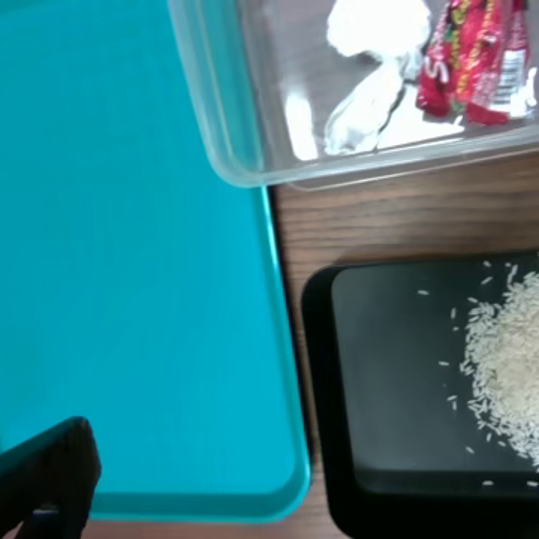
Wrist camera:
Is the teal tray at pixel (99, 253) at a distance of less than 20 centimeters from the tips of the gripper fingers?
no
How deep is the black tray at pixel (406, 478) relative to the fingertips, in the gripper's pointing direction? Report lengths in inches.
Along the gripper's pointing direction, the black tray at pixel (406, 478) lies ahead of the fingertips by 7.1 inches.
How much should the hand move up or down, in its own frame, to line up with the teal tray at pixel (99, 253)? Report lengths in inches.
The TCP, moving up or down in the gripper frame to center on the teal tray at pixel (99, 253), needs to go 2.9 inches down.
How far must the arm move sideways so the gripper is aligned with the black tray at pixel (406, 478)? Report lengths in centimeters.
The lateral shift required before the jaws line up with the black tray at pixel (406, 478) is 5.6 centimeters to the right.
